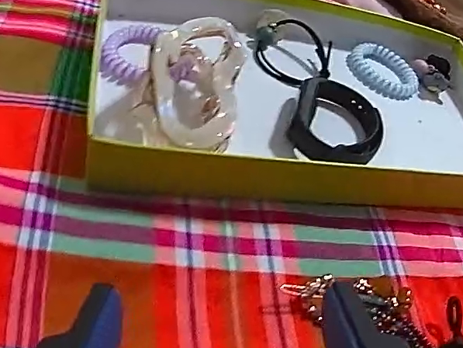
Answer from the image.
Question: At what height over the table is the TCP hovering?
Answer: 0.054 m

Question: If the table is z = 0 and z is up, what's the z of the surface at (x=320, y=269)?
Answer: 0.000 m

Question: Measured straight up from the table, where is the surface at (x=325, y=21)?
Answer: 0.018 m

